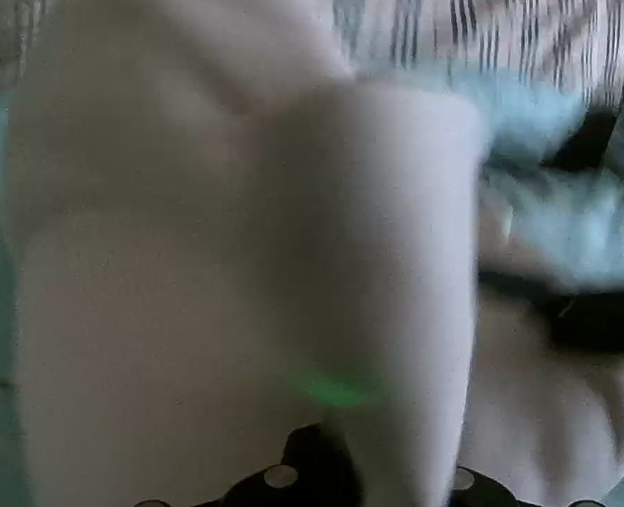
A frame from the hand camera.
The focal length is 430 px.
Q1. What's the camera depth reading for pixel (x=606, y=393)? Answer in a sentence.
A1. From where the picture was taken, pixel (x=606, y=393) is about 17.6cm away.

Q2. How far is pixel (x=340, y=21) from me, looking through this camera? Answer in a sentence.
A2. Seen from the camera, pixel (x=340, y=21) lies at a depth of 41.2cm.

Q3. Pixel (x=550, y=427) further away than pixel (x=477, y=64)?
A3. No

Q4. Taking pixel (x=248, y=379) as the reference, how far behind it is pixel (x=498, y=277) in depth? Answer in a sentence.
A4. Pixel (x=498, y=277) sits deeper in the scene than pixel (x=248, y=379), by 5.3cm.

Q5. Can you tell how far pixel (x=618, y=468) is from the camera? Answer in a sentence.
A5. The distance between the camera and pixel (x=618, y=468) comes out to 14.9cm.

